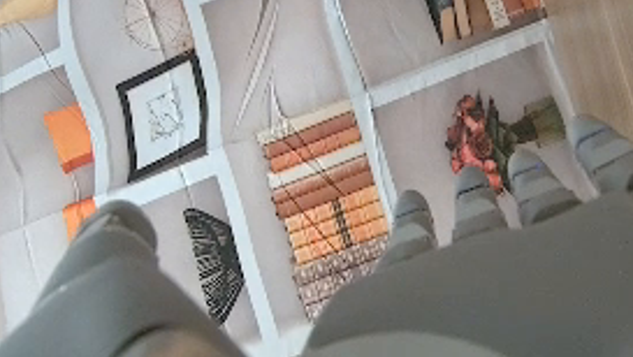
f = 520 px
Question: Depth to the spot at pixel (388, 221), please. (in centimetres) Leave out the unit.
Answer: 51.0

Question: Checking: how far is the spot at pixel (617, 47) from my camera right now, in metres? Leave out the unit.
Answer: 0.295

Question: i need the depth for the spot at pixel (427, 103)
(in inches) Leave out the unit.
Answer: 19.6

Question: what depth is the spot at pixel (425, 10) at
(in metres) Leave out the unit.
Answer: 0.492

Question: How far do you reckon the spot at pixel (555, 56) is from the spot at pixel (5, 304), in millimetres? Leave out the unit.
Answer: 623

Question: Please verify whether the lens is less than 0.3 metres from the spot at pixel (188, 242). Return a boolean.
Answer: false

